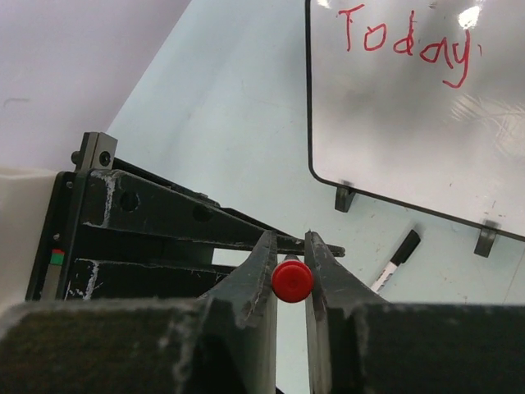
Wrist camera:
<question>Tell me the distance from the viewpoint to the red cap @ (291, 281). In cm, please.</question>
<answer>10 cm</answer>
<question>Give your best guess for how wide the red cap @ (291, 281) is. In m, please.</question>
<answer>0.01 m</answer>
